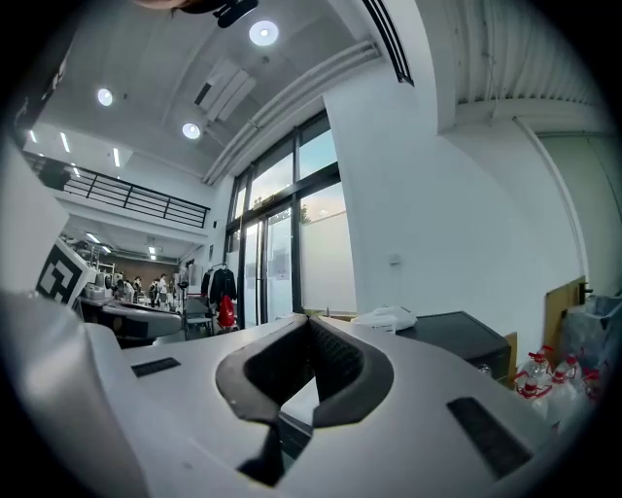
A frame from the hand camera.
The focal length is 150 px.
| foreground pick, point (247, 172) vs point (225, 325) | point (225, 325) |
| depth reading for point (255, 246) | 2.94 metres |
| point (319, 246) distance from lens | 2.04 metres |
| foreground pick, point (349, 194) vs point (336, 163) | point (349, 194) |
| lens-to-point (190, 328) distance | 2.60 metres |
